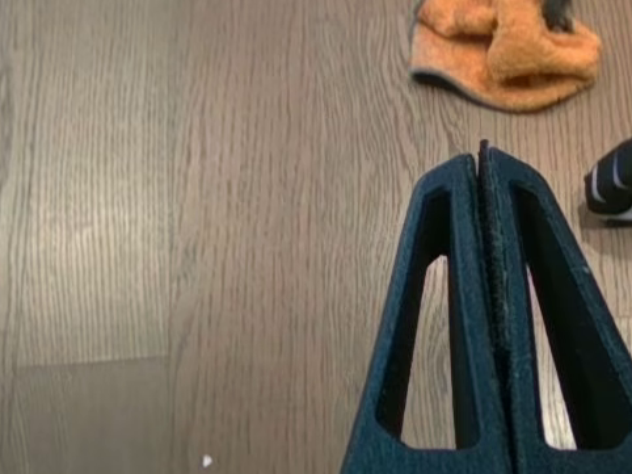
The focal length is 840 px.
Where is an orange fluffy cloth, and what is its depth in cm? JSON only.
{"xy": [504, 46], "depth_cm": 70.3}
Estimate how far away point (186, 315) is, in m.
0.683
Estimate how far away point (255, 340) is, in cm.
67.2
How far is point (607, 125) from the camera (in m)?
0.721
